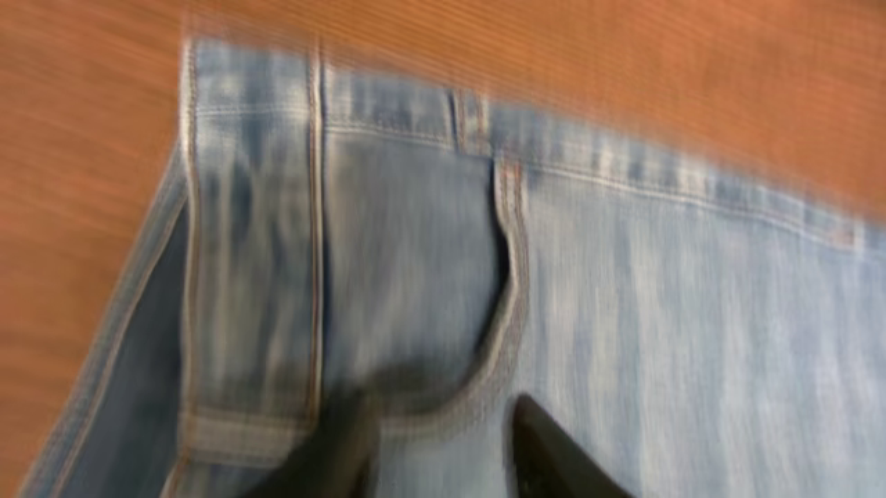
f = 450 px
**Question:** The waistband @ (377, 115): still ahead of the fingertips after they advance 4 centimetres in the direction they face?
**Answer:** yep

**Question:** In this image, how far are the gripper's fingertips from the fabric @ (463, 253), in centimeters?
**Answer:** approx. 7.0 centimetres

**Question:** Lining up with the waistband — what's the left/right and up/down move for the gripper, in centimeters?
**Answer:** 2.2 centimetres to the left, 4.6 centimetres up

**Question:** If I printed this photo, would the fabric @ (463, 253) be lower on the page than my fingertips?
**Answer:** nope

